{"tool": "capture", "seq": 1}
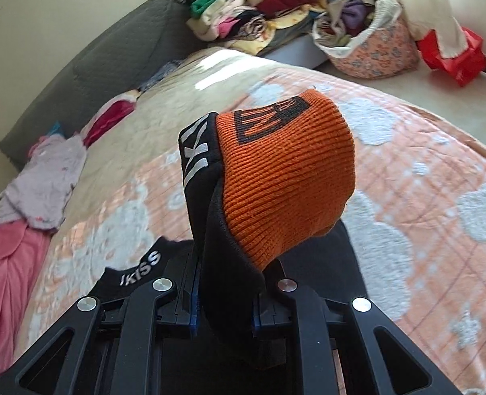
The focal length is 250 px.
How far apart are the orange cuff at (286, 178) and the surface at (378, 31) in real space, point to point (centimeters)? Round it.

approximately 131 cm

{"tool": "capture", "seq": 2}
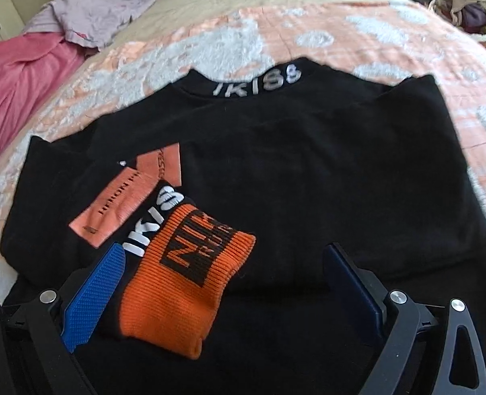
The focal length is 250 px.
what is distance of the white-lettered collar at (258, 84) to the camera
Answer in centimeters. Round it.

approximately 23 cm

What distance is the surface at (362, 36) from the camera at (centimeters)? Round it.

approximately 29 cm

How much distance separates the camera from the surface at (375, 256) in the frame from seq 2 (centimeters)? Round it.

approximately 13 cm

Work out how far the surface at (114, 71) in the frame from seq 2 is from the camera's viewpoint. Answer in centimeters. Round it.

approximately 39 cm

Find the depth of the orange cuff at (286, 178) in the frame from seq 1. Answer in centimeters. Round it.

approximately 7 cm

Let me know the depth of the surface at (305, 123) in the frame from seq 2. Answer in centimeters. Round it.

approximately 19 cm

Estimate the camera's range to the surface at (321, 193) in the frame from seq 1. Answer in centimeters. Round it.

approximately 8 cm

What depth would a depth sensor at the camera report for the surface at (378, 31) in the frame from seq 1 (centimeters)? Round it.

approximately 87 cm

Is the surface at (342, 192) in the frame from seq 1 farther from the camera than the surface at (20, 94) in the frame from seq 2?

nope

